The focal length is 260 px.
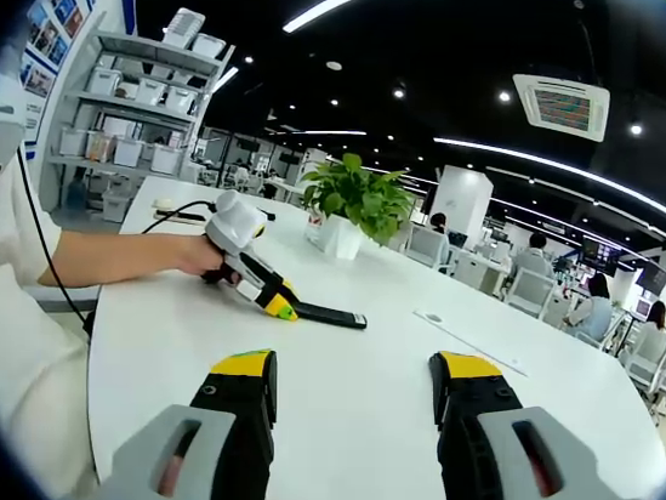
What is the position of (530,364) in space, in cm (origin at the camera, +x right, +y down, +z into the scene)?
(40.8, 24.8, 37.7)

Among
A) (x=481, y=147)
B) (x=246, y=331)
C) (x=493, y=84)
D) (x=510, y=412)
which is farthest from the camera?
(x=481, y=147)

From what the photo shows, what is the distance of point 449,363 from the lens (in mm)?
91

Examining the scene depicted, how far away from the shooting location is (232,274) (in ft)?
1.143

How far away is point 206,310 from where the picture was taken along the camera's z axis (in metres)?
0.310

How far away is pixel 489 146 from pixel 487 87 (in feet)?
5.240

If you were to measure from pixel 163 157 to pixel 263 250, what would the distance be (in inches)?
77.90

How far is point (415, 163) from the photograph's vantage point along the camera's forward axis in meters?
5.020

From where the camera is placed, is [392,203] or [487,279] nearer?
[392,203]

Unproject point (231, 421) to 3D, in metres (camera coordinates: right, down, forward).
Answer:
(-0.031, 0.051, 0.059)

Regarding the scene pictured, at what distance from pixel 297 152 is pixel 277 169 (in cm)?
61.9

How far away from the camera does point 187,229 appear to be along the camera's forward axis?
0.596m

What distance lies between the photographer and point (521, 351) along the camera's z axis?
438 millimetres

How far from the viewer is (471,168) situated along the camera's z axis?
462.6 centimetres

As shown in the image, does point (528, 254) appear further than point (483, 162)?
No

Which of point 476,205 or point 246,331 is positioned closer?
point 246,331

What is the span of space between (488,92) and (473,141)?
159.7 cm

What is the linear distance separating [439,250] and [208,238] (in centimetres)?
271.0

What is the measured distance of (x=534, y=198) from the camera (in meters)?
4.454

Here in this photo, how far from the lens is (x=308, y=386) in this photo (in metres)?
0.239

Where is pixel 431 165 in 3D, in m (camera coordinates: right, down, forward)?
(2.071, -1.785, 4.935)

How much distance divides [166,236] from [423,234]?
2813mm

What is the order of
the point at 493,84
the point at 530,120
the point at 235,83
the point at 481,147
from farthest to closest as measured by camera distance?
the point at 235,83 → the point at 481,147 → the point at 493,84 → the point at 530,120
